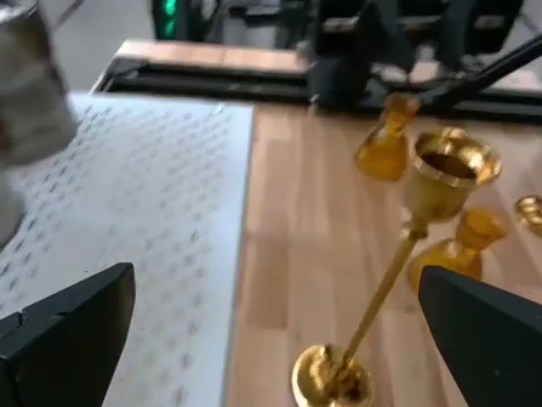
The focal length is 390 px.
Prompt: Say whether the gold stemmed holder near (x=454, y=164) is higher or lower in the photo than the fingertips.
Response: In the photo, the gold stemmed holder near (x=454, y=164) appears higher than the fingertips.

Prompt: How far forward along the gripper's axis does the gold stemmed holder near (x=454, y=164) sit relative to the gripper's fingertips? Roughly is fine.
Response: I'd say 0.05 m.

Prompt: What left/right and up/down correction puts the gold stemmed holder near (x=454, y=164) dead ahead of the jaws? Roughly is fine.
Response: You'd go 0.07 m right and 0.02 m up.

